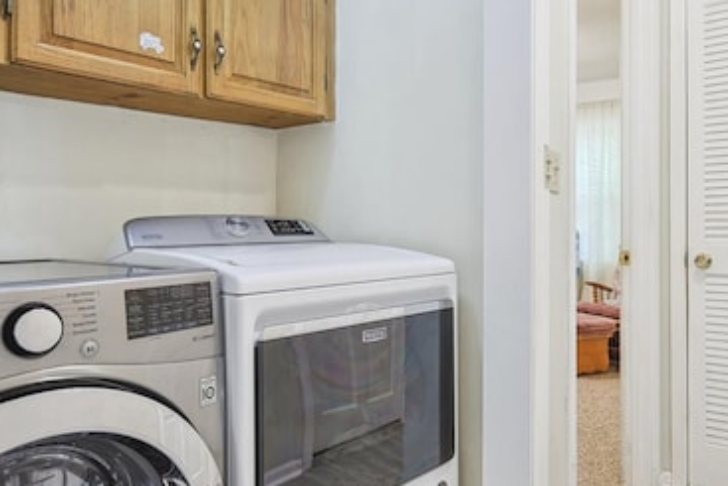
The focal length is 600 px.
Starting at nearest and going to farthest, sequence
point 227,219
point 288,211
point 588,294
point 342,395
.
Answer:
point 342,395, point 227,219, point 288,211, point 588,294

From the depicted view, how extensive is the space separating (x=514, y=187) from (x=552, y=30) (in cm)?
43

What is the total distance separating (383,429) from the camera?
4.78 ft

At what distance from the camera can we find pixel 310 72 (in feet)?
6.24

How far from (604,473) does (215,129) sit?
2062 millimetres

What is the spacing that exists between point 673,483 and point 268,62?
2185 mm

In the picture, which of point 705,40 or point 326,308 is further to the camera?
point 705,40

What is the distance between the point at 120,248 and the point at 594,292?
16.4 feet

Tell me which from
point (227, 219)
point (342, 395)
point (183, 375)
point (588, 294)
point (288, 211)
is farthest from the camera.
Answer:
point (588, 294)

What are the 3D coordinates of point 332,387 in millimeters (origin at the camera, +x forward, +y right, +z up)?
(1351, -65, -319)

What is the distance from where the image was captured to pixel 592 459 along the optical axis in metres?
2.63

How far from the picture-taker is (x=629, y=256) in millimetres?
2308

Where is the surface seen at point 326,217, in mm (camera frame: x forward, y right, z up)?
(2026, -118, 86)

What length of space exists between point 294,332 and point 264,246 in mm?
486

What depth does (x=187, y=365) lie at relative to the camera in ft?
3.77

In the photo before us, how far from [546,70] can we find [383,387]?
0.88m

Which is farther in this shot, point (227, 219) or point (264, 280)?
point (227, 219)

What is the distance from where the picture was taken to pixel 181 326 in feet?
3.76

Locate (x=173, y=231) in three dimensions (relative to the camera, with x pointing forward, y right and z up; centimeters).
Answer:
(167, -50, 3)

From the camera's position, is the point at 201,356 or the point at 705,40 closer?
the point at 201,356

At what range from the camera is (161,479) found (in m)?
1.12

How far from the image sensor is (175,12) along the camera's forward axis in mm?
1584

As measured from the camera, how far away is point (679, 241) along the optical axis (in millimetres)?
2296
